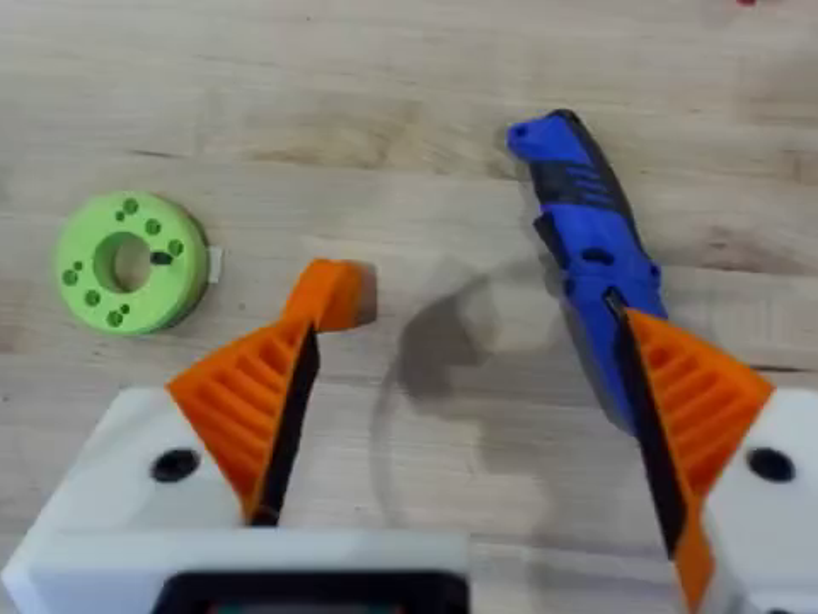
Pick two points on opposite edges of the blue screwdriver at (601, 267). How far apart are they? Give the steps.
Real size ≈ 5.0 cm
Edges: (562, 282), (646, 252)
Apparent size = √((646 − 562)² + (282 − 252)²) = 89 px
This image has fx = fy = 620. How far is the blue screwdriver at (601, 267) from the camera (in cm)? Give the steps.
Depth = focal length × real size / apparent size = 620 × 5.0 / 89 = 34.8 cm
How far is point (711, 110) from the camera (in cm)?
38.7
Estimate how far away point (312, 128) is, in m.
0.398
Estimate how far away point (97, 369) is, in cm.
40.1
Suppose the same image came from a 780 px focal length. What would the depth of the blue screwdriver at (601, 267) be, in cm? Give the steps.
Depth = focal length × real size / apparent size = 780 × 5.0 / 89 = 43.8 cm
